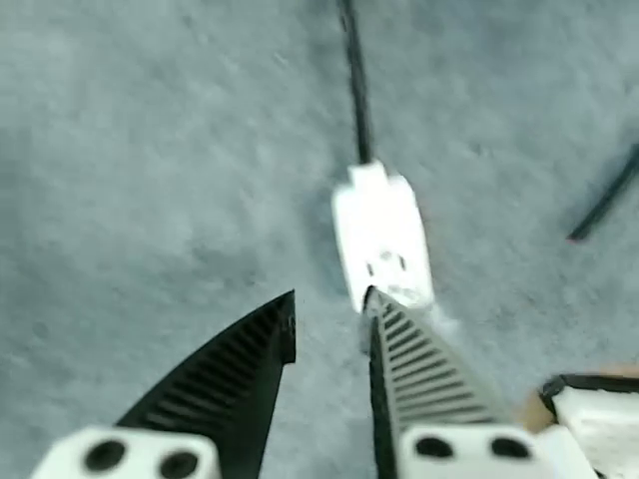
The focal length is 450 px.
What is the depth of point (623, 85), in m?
0.153
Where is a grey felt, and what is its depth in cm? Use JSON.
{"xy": [176, 139], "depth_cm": 16.5}
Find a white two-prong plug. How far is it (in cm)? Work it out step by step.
Location: (382, 246)
Opposite edges: (339, 246), (422, 229)
Size in pixels = √((422 − 339)² + (246 − 229)²) = 85 px
True size ≈ 3.1 cm
Distance from the camera = focal length × true size / size in pixels = 450 × 3.1 / 85 = 16.4 cm
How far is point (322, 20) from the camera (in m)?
0.149
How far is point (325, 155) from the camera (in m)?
0.167
